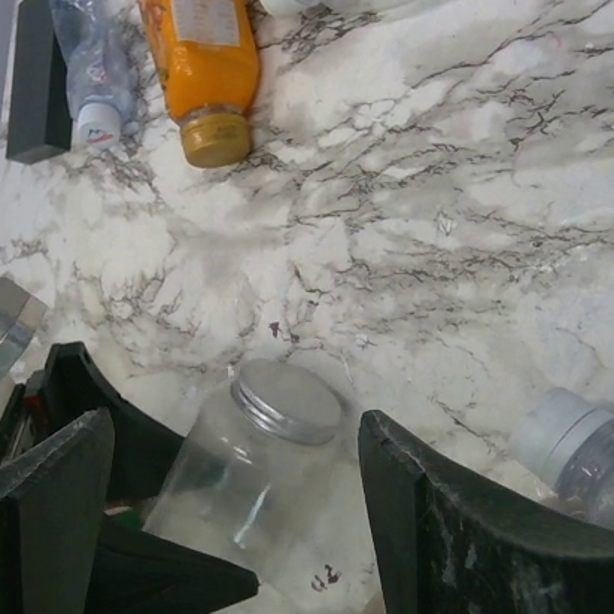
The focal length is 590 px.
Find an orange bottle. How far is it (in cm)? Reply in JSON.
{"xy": [197, 23], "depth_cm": 32.3}
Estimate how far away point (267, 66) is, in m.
0.35
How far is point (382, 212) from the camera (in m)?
0.29
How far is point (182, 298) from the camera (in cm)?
40.5
